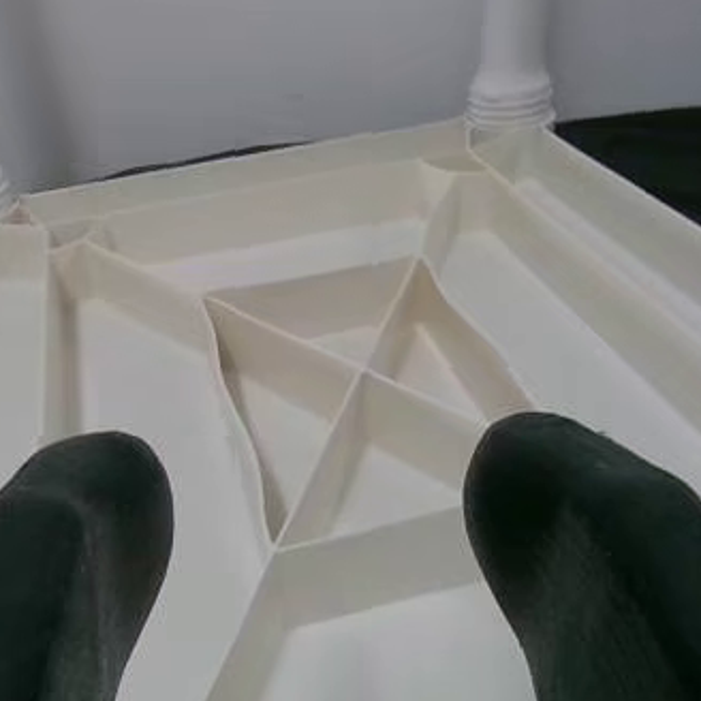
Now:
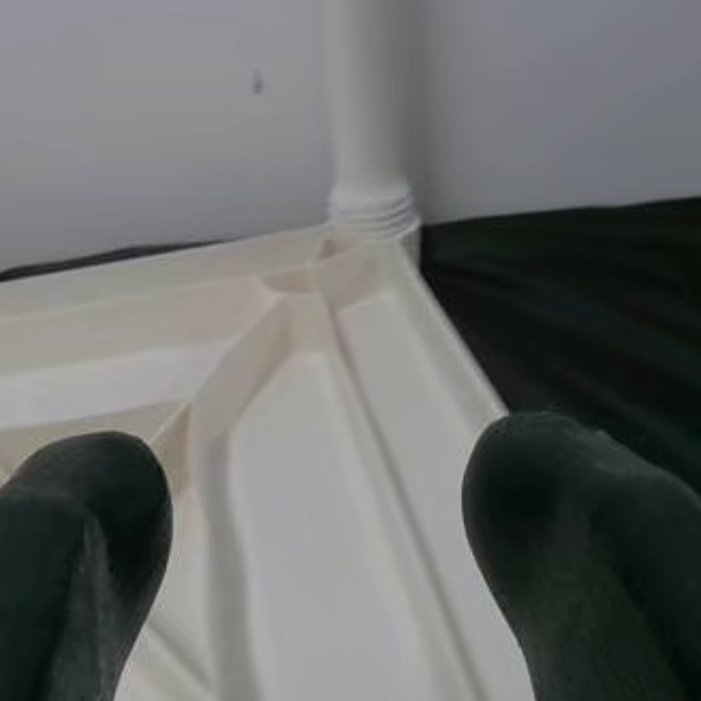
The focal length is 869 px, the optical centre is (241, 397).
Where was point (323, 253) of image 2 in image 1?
[474, 140]
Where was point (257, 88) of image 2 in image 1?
out of view
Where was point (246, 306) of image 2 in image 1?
[409, 188]
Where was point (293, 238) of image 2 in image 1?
[441, 125]
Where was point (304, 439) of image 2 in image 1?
[514, 299]
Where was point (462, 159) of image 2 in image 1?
[577, 57]
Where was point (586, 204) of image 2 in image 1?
[687, 103]
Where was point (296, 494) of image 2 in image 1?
[529, 343]
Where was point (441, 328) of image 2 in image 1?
[628, 194]
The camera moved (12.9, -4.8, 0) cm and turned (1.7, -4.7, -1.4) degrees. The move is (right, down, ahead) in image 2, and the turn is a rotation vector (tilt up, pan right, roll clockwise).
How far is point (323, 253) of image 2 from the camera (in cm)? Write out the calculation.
Match in image 1: (474, 140)
Lens distortion: small
With the camera's turn undone = (474, 140) rotated by (-1.7, 4.7, 1.4) degrees = (556, 168)
Disparity in x = 556 - 323 = 233 px
Pixels from centre = 556 - 241 = 315 px
Depth = (focal length × move right - pixels from centre × move ahead) / disparity = (869 × 12.9 - 315 × 0) / 233 = (11210.1 - 0) / 233 = 11210.1 / 233 = 48.1 cm
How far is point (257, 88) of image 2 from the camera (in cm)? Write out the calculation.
Match in image 1: out of view, so can't triangulate
Depth by eye ≈ 52.5 cm
